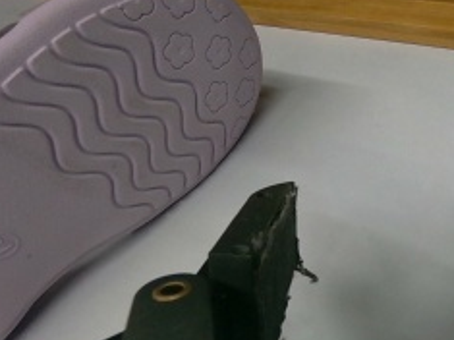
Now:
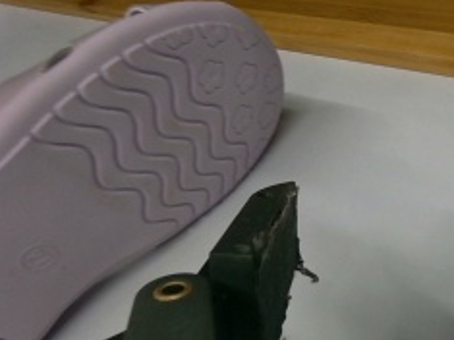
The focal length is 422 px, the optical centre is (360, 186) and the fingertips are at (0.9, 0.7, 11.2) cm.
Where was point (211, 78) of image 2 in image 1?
[178, 52]
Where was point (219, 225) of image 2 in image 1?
[199, 208]
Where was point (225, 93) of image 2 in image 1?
[195, 68]
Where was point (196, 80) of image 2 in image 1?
[161, 54]
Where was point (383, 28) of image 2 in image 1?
out of view
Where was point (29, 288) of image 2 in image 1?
out of view
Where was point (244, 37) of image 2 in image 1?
[213, 8]
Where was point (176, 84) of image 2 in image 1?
[139, 58]
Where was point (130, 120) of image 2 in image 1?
[89, 98]
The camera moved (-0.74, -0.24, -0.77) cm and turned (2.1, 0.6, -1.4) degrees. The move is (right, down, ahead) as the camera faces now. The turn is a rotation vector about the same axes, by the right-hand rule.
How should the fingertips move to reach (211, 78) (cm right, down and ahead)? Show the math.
In image 1: (178, 52)
Lens distortion: small
With the camera's turn undone = (178, 52) rotated by (-2.1, -0.6, 1.4) degrees = (178, 64)
Shift in x = 178 - 211 = -33 px
Pixels from centre = 178 - 360 = -182 px
Depth = (focal length × move right - pixels from centre × move ahead) / shift = (422 × (-0.74) - (-182) × (-0.77)) / (-33) = (-312.28 - 140.14) / (-33) = -452.42 / (-33) = 13.7 cm
Right of the camera = (x - centre x) × depth / focal length = (211 - 360) × 13.7 / 422 = -4.8 cm
Down from the camera = (y - centre y) × depth / focal length = (78 - 186) × 13.7 / 422 = -3.5 cm
From the fingertips = (right, down, depth) - fingertips = (-4.8, -3.5, 13.7) - (0.9, 0.7, 11.2) = (-5.7, -4.2, 2.5) cm
Would closing now pinch that exact spot? no
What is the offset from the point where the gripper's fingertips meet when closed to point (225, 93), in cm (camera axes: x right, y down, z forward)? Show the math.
In image 1: (195, 68)
Lens distortion: small
With the camera's turn undone = (195, 68) rotated by (-2.1, -0.6, 1.4) degrees = (194, 80)
Shift in x = 194 - 225 = -31 px
Pixels from centre = 194 - 360 = -166 px
Depth = (focal length × move right - pixels from centre × move ahead) / shift = (422 × (-0.74) - (-166) × (-0.77)) / (-31) = (-312.28 - 127.82) / (-31) = -440.1 / (-31) = 14.2 cm
Right of the camera = (x - centre x) × depth / focal length = (225 - 360) × 14.2 / 422 = -4.5 cm
Down from the camera = (y - centre y) × depth / focal length = (93 - 186) × 14.2 / 422 = -3.1 cm
From the fingertips = (right, down, depth) - fingertips = (-4.5, -3.1, 14.2) - (0.9, 0.7, 11.2) = (-5.4, -3.8, 3.0) cm
Would closing now pinch that exact spot? no
